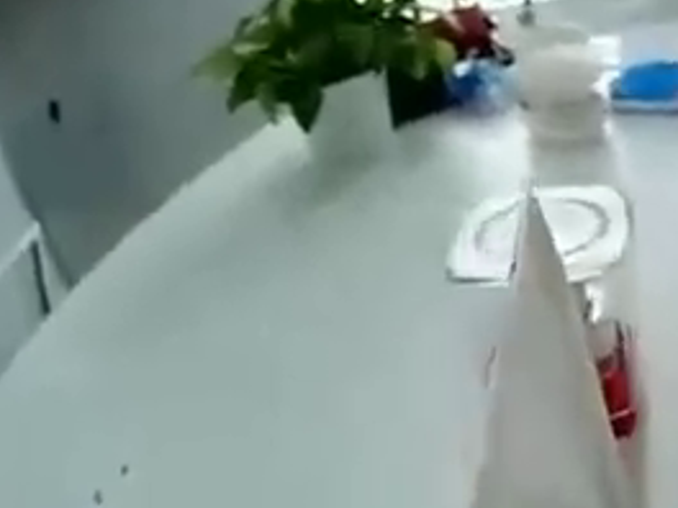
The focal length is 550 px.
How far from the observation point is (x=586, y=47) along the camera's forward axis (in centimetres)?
57.6

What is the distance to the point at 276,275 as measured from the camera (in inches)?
23.04

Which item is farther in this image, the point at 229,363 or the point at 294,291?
the point at 294,291

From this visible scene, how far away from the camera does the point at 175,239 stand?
91.1 centimetres

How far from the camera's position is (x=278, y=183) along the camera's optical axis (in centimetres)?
93.6

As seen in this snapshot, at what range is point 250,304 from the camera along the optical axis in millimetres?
552

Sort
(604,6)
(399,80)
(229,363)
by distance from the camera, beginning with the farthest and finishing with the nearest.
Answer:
(604,6)
(399,80)
(229,363)

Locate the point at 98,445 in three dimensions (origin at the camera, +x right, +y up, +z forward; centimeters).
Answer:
(-24.0, -15.1, 45.7)

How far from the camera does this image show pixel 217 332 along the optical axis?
52.8cm

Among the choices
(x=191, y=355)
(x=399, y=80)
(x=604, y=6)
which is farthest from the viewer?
(x=604, y=6)

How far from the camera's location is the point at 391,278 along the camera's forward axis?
1.554 feet

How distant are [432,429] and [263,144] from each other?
115.2cm

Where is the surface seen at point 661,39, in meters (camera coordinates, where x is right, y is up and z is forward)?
(0.412, 0.336, 0.643)

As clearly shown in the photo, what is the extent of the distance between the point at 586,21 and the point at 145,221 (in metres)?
1.662

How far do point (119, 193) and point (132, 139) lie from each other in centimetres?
31.3

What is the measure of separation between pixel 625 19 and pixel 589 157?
1.613 m

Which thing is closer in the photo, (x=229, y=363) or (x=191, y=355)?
(x=229, y=363)

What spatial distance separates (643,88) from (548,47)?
19.2 cm

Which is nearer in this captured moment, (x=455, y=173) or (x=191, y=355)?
(x=191, y=355)

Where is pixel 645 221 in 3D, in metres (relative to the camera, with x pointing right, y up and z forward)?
(0.253, 0.036, 0.408)

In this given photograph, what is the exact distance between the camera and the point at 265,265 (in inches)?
24.61

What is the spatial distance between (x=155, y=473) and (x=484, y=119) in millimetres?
711

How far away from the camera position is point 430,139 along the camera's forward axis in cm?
83.7
